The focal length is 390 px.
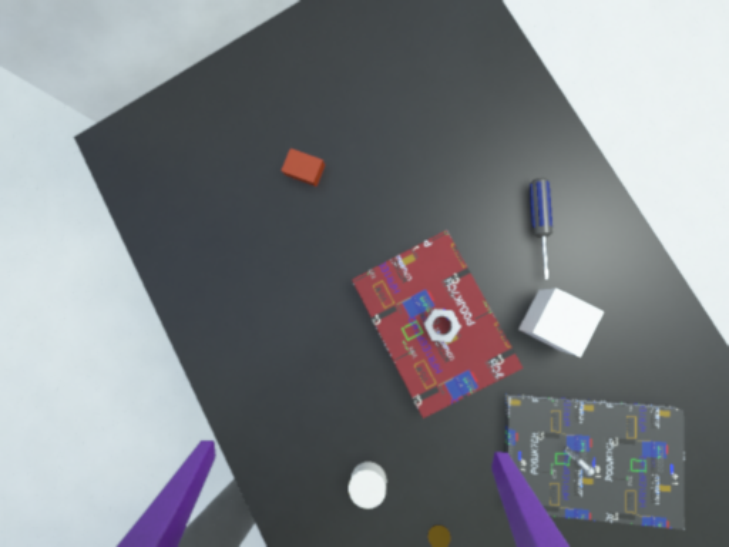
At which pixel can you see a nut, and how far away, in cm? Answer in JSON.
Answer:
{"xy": [452, 329], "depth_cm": 40.9}

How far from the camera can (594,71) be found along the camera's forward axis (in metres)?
1.118

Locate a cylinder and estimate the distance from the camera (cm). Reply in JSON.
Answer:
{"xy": [368, 485], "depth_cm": 42.1}

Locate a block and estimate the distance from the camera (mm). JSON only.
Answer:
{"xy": [561, 321], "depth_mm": 388}

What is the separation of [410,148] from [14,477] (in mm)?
1548

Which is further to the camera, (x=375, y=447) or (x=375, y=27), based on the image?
(x=375, y=27)

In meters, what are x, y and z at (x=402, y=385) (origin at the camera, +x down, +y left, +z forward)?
(0.127, -0.043, 0.448)

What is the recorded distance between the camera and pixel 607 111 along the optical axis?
1106mm

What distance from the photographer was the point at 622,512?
403 mm

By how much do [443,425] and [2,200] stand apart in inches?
61.91

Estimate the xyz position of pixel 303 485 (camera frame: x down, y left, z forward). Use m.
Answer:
(0.242, 0.069, 0.450)

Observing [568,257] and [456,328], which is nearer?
[456,328]

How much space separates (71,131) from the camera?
127.2 centimetres

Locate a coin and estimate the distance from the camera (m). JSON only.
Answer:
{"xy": [439, 536], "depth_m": 0.429}

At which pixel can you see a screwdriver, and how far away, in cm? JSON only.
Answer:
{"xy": [541, 214], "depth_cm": 42.6}

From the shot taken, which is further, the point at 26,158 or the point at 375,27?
the point at 26,158

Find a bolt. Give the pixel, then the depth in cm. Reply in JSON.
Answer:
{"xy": [580, 462], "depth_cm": 40.4}

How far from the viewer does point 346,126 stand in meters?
0.478

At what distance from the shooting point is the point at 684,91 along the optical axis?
3.572 feet

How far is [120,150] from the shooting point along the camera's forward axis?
0.506 meters

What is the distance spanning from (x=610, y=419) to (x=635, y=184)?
0.922 meters

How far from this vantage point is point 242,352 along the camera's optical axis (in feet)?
1.540
